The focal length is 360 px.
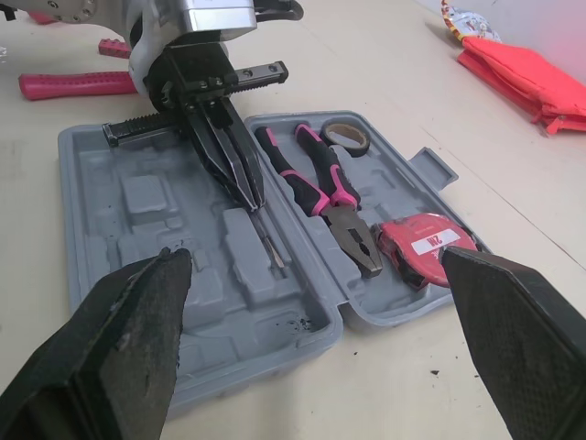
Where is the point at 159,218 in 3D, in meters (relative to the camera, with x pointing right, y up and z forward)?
(-0.080, 0.000, 0.209)

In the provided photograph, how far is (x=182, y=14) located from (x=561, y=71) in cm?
68.6

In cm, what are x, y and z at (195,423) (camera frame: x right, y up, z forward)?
(-4.4, -8.9, 15.4)

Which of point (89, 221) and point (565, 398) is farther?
point (89, 221)

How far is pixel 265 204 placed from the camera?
0.230m

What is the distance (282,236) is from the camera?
0.217m

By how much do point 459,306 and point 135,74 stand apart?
0.748 feet

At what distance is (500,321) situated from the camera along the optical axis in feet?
0.241

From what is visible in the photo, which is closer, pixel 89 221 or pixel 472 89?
pixel 89 221

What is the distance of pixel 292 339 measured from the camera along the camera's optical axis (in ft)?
0.602

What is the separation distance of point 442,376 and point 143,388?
181 millimetres

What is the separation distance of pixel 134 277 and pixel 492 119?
0.499 metres

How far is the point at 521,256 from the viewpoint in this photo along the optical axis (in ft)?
0.936

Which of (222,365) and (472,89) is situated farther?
(472,89)

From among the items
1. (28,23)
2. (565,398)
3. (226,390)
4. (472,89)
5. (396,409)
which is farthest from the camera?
(472,89)

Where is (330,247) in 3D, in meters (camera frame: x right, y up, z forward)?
(0.021, -0.017, 0.221)

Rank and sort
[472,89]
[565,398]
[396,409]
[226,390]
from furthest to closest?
[472,89]
[396,409]
[226,390]
[565,398]

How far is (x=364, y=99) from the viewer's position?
41.4 centimetres

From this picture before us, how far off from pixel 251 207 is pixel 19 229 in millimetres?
132

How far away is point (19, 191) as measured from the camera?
0.718ft

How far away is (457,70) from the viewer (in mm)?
558

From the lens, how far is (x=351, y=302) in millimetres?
194

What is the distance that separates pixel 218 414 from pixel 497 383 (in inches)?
4.95
